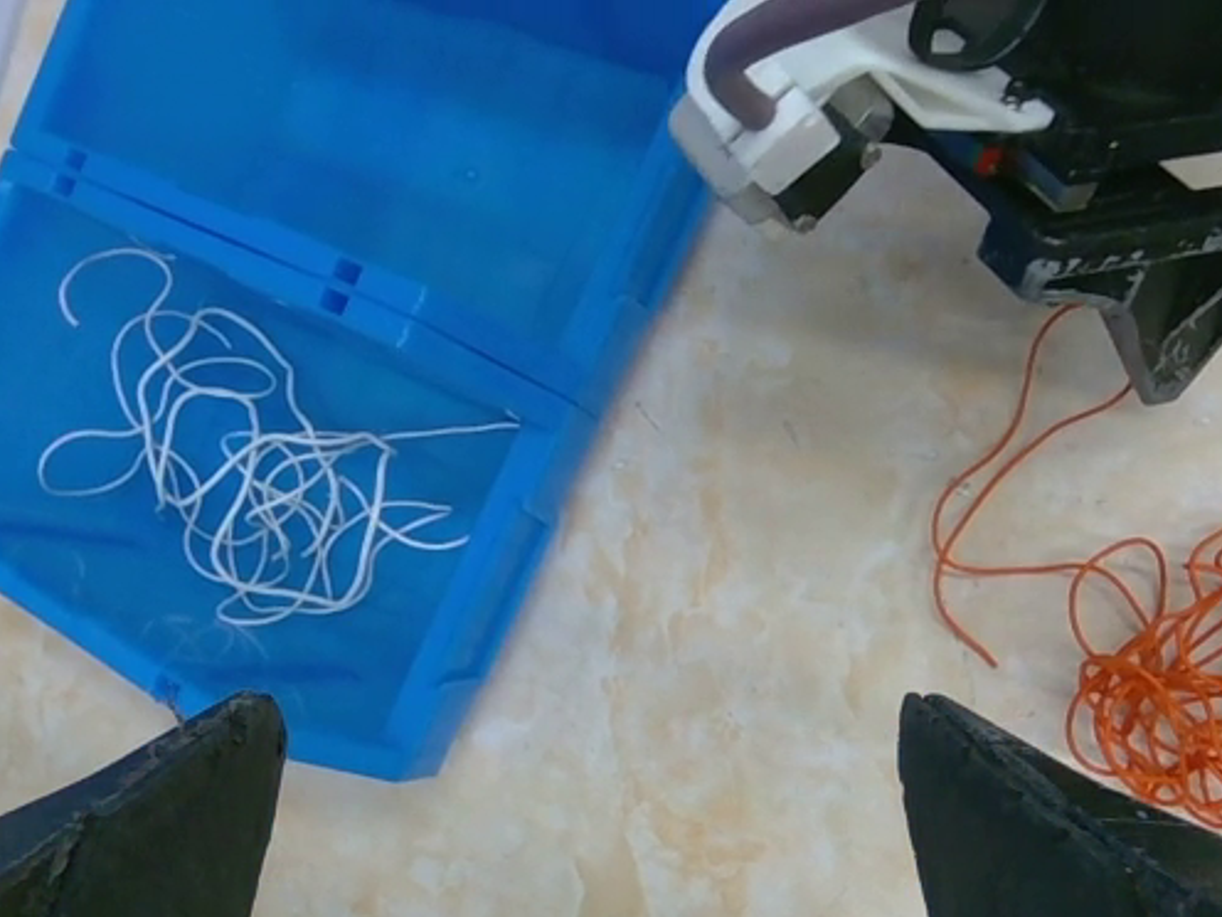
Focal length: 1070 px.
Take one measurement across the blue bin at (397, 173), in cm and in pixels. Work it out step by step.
Physical size ≈ 25.0 cm
Opposite edges: (0, 165), (597, 418)
Size in pixels = √((597 − 0)² + (418 − 165)²) = 648 px
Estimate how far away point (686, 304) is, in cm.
42.3
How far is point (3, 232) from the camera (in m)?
0.41
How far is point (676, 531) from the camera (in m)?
0.42
